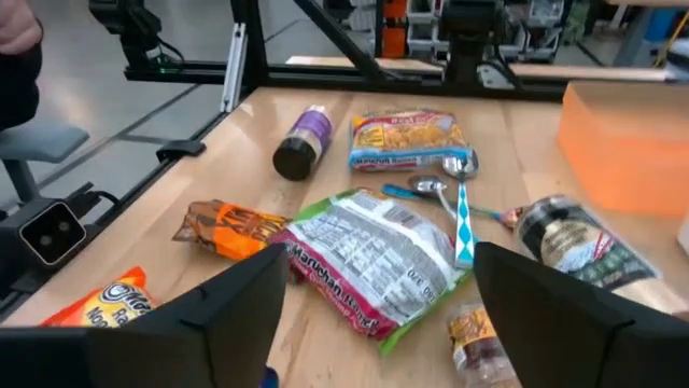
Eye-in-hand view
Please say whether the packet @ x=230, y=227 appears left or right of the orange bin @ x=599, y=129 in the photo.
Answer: Left
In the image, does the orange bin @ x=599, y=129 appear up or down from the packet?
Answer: Up
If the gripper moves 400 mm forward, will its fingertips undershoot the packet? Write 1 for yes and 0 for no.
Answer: 0
